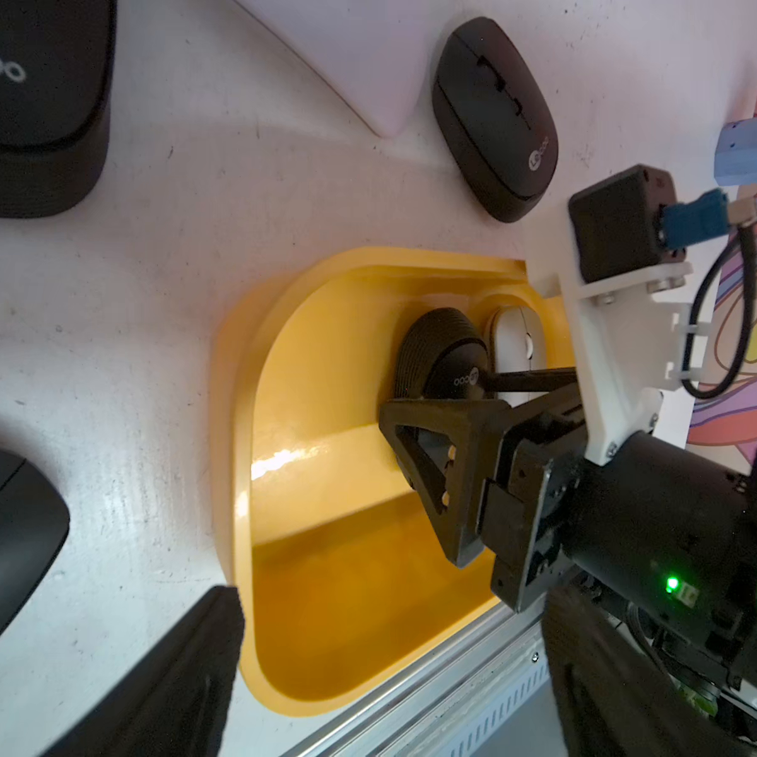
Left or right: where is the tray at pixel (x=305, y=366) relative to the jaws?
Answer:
left
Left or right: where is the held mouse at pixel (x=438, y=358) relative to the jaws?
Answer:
right
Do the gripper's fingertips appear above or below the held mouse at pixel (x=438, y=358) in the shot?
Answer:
below
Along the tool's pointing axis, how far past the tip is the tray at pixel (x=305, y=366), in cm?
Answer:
11.4 centimeters
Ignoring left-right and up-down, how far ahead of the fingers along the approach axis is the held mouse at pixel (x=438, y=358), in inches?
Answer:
5.2 inches
